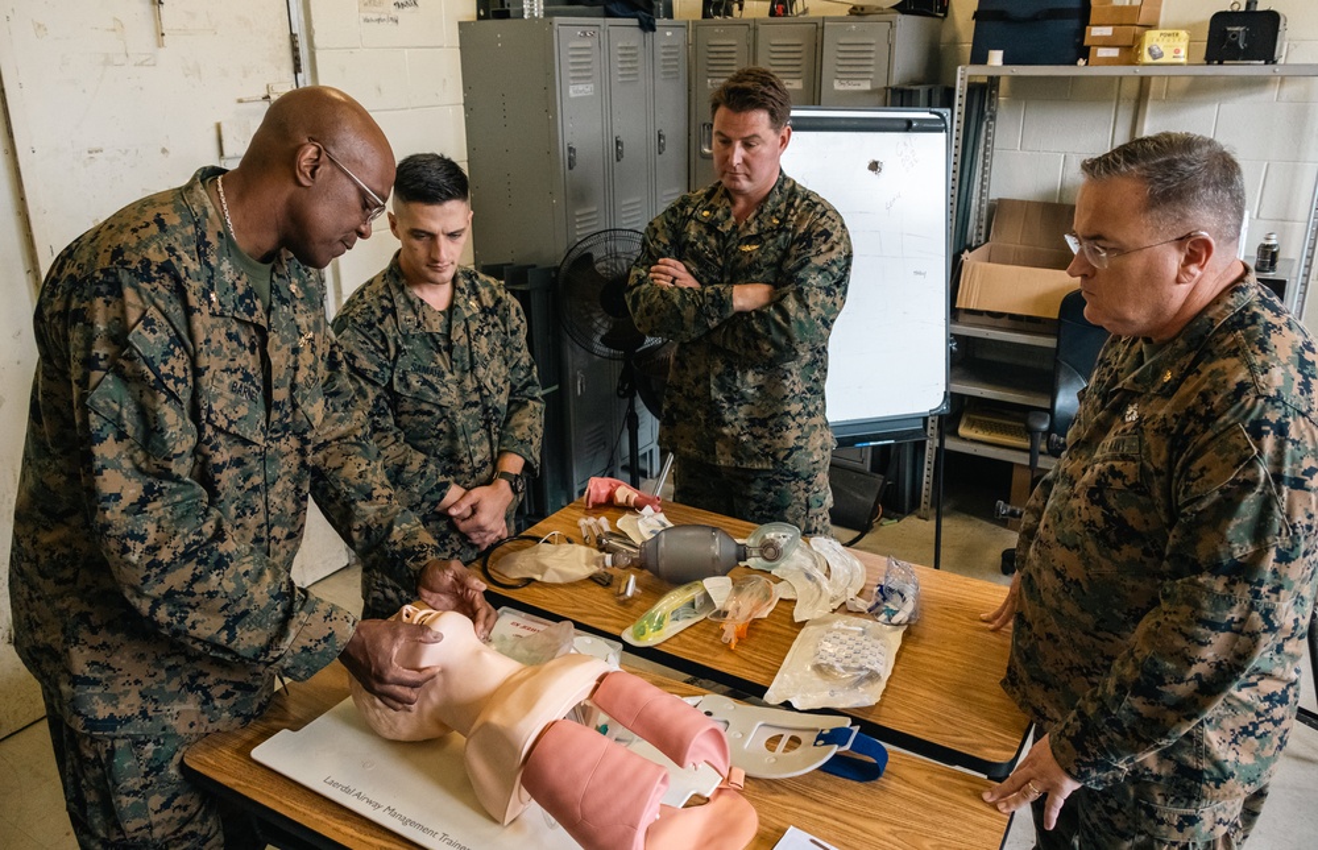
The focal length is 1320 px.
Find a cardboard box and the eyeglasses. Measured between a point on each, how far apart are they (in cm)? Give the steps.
Cardboard box: at (1020, 261), depth ~ 387.5 cm
Eyeglasses: at (1109, 255), depth ~ 162.3 cm
Offset in the image plane ~ 57.6 cm
Depth offset = 387.5 - 162.3 = 225.2 cm
Distance = sqrt(offset in the image plane**2 + depth offset**2) = sqrt(57.6**2 + 225.2**2) = 232.4 cm
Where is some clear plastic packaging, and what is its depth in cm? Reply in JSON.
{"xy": [837, 663], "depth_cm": 184.3}
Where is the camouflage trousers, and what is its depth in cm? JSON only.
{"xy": [757, 493], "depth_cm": 267.6}
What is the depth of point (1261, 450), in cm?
149.1
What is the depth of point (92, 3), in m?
2.641
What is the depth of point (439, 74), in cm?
353.3
